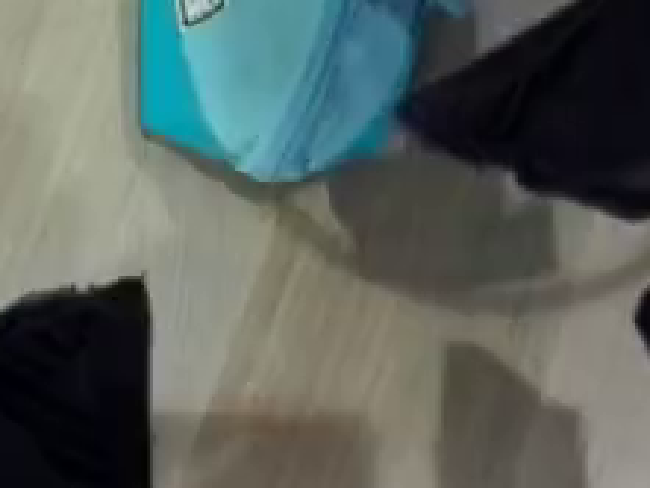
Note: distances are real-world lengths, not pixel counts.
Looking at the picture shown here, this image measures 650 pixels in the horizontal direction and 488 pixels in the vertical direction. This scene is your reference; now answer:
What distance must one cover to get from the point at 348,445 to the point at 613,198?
0.398 feet

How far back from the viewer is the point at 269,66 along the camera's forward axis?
0.281 meters

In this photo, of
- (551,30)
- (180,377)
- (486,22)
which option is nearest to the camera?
(551,30)

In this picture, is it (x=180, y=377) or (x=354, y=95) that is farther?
(x=180, y=377)

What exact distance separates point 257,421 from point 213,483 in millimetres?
22

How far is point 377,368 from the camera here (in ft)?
1.075

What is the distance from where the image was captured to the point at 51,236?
31.8cm

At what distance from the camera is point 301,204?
33.4cm

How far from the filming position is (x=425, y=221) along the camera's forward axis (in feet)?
1.115

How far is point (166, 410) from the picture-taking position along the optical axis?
1.028 ft

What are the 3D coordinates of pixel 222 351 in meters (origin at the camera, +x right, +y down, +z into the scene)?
(-0.031, 0.032, 0.320)

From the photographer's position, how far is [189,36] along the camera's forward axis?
300 millimetres

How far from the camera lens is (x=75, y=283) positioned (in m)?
0.316

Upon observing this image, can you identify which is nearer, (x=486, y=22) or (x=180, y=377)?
(x=180, y=377)

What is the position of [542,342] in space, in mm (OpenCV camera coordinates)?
(64, 30, 338)

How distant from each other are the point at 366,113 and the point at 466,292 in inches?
2.70

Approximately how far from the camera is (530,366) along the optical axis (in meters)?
0.336

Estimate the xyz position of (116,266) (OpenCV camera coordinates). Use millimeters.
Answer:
(-63, 7, 319)

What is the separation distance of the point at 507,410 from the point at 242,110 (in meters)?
0.121

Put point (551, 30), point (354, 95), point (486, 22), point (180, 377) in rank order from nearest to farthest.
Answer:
point (551, 30) < point (354, 95) < point (180, 377) < point (486, 22)

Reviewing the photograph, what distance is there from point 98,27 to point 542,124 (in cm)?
15.9

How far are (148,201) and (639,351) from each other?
15.5cm
